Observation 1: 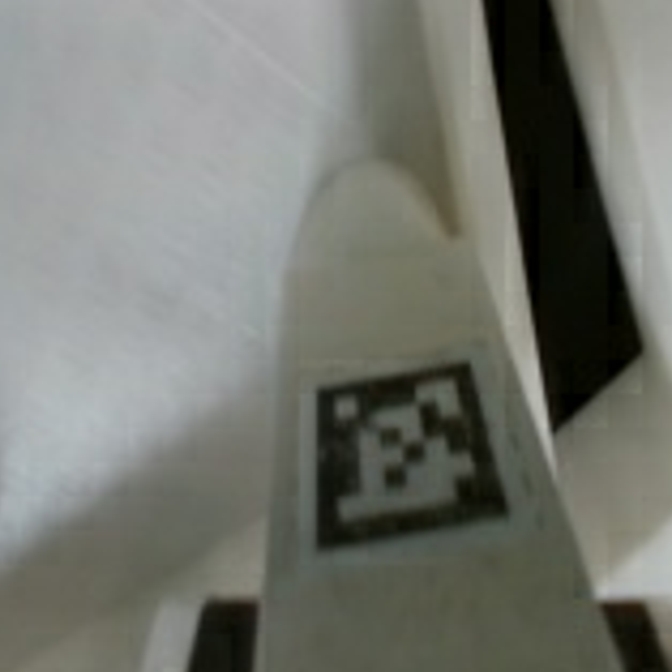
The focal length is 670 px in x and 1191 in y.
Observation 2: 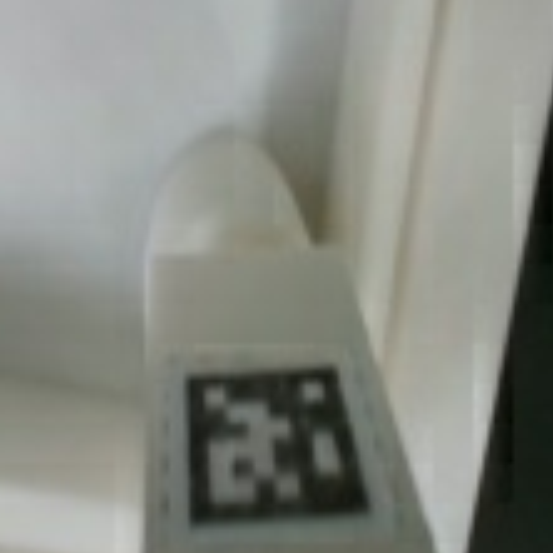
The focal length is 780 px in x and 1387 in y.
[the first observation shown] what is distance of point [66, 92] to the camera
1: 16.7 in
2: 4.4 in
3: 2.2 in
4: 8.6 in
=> 2: 4.4 in
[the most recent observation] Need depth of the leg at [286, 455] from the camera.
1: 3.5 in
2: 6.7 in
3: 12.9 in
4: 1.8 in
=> 1: 3.5 in
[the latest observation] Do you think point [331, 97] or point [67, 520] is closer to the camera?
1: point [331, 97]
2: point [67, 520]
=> 2: point [67, 520]
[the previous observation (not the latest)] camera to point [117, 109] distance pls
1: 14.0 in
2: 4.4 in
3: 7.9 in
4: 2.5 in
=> 2: 4.4 in
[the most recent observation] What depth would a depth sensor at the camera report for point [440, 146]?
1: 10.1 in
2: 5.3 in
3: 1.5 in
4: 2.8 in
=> 2: 5.3 in
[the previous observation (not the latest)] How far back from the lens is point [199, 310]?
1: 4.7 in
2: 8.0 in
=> 1: 4.7 in
